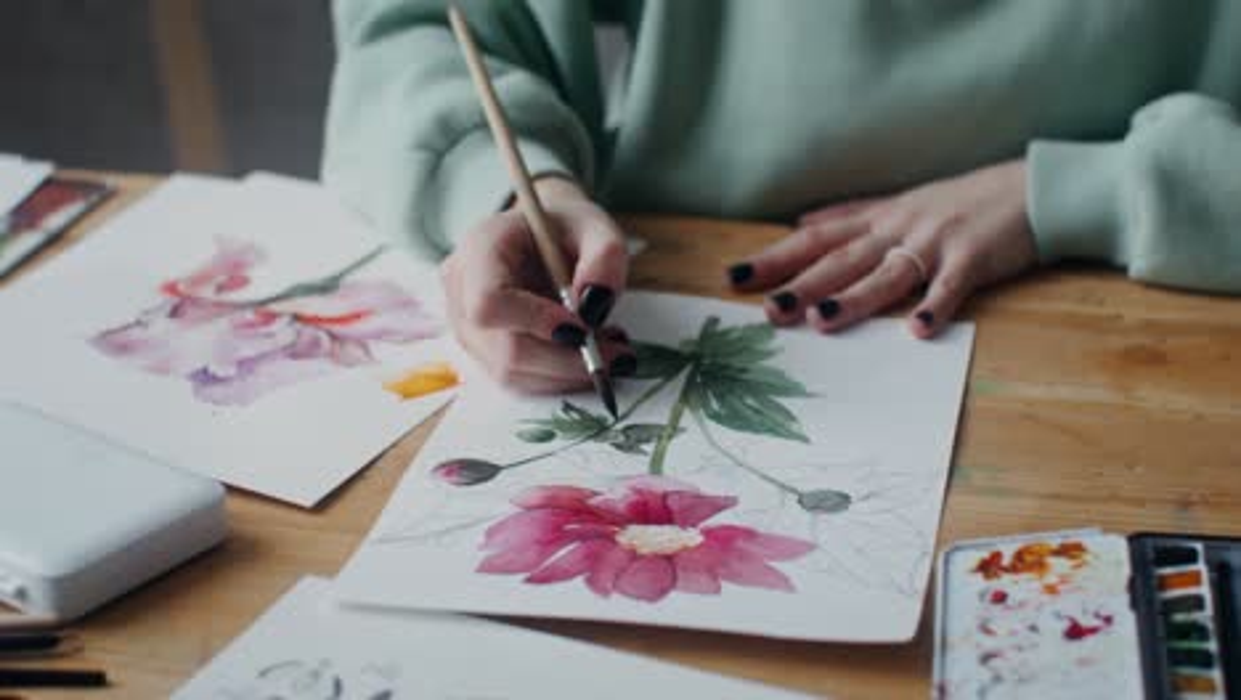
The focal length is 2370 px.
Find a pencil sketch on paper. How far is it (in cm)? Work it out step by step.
Location: (669, 497)
Opposite edges: (377, 539), (929, 486)
Size in the image = √((929 - 377)² + (539 - 486)²) = 555 px
True size ≈ 22.0 cm
Depth = focal length × true size / size in the image = 2370 × 22.0 / 555 = 93.9 cm
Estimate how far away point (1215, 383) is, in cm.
102.8
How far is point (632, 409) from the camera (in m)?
1.01
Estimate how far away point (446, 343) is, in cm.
107.7
